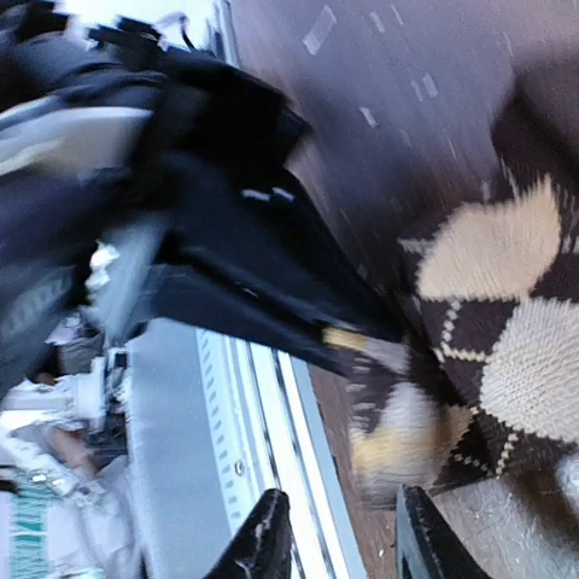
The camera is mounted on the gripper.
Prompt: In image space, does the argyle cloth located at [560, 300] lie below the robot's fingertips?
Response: No

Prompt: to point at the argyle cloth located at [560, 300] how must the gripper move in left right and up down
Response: Right: 5.4 centimeters / up: 4.7 centimeters

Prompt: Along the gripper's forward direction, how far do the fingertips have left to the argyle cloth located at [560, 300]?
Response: About 2.0 centimeters

